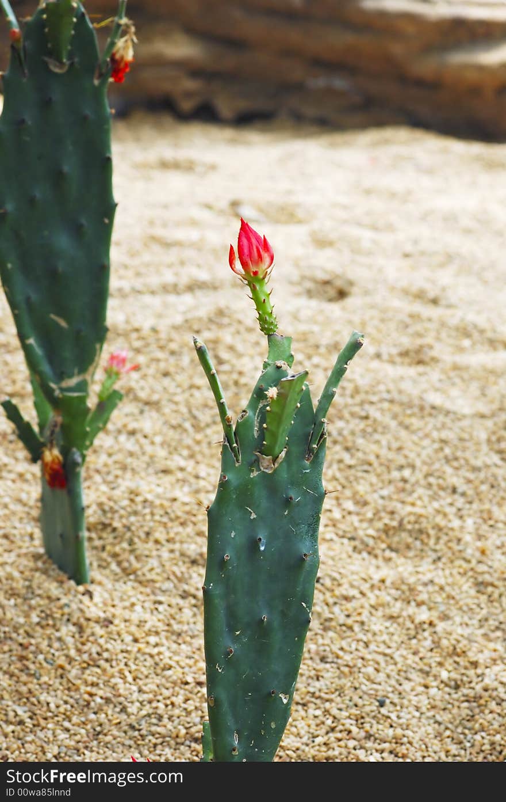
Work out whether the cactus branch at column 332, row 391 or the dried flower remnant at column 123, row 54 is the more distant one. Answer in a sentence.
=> The dried flower remnant is the farther one.
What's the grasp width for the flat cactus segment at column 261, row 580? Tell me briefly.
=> The flat cactus segment at column 261, row 580: about 61 mm.
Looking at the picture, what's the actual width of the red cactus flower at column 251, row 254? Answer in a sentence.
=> That'd be about 25 mm.
